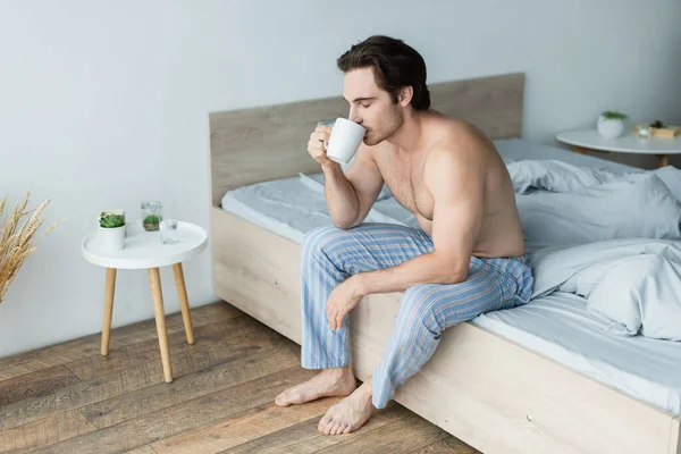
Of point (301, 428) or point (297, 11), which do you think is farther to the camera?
point (297, 11)

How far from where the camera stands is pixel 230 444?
2.20 metres

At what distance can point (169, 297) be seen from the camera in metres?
3.00

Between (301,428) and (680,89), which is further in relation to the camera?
(680,89)

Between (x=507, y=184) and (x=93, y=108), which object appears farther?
(x=93, y=108)

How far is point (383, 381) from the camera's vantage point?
212 centimetres

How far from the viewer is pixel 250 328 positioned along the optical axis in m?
2.92

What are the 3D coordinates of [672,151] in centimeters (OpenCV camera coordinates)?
(135, -31, 361)

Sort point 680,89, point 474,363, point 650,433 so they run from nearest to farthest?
point 650,433, point 474,363, point 680,89

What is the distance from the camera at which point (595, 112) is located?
4.08 m

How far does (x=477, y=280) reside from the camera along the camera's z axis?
83.4 inches

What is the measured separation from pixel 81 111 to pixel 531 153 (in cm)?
174

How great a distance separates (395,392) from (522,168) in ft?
3.35

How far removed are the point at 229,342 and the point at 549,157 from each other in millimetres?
1482

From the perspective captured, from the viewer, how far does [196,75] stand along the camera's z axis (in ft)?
9.46

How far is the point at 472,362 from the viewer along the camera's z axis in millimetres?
2066

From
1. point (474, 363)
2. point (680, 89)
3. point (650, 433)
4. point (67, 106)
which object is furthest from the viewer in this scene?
point (680, 89)

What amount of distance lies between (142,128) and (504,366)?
1.44 meters

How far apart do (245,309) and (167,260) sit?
22.5 inches

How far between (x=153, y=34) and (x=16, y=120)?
498 millimetres

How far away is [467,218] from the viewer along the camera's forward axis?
79.2 inches

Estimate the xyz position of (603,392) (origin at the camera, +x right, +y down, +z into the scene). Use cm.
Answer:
(52, 33, 176)

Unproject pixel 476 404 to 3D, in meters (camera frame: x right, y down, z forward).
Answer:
(0.32, 0.42, 2.07)
